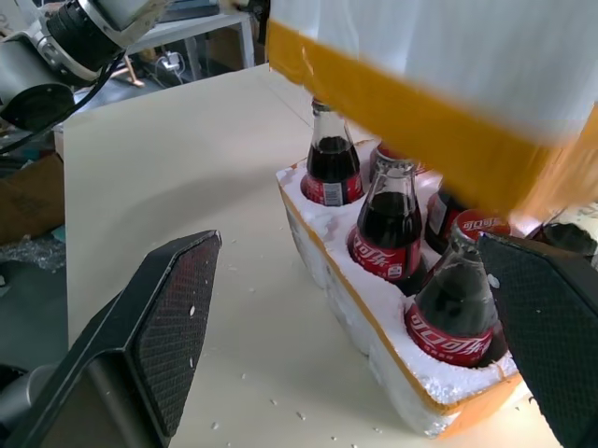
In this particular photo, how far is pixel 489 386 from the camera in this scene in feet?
0.662

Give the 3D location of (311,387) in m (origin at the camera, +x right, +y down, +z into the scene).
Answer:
(0.013, 0.134, 0.299)

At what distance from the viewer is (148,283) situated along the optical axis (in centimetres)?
6.7

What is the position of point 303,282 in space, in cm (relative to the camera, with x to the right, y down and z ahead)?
(0.7, 6.0, 37.9)

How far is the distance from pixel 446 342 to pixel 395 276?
0.071 metres

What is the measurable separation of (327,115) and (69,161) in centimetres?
51.6

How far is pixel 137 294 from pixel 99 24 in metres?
0.326

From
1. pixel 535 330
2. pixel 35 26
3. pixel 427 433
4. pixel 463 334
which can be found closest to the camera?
pixel 535 330

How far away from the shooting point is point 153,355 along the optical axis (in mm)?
62

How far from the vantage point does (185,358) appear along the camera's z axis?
7.4cm

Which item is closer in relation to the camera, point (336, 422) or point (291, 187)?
point (336, 422)

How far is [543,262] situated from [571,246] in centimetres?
18.4

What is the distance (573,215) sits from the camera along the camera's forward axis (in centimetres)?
21.3

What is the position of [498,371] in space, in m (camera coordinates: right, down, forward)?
(0.113, 0.083, 0.204)

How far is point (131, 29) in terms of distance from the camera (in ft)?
1.006

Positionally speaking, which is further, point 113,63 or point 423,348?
point 113,63

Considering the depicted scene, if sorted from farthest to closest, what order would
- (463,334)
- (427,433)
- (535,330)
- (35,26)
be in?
(35,26)
(427,433)
(463,334)
(535,330)

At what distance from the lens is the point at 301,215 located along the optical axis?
0.322 m

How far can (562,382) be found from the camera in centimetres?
6.8

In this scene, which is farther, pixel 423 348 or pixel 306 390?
pixel 306 390

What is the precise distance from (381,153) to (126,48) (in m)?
0.256

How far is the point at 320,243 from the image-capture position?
29.8cm

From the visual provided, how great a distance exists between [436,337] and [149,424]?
18.6cm
